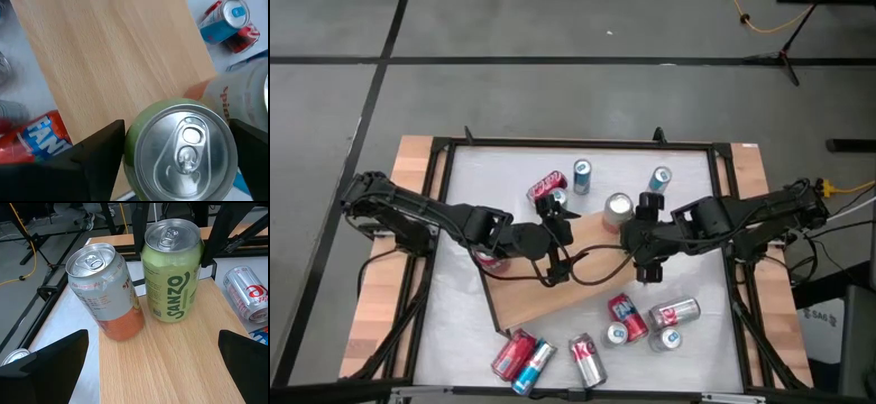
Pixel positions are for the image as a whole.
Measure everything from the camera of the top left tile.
Find the depth of the green can near (178,140).
Answer:
Approx. 90 mm.
how much do we shift the wrist sideways to center the fingers on the green can near (178,140)
Answer:
Left 2 mm.
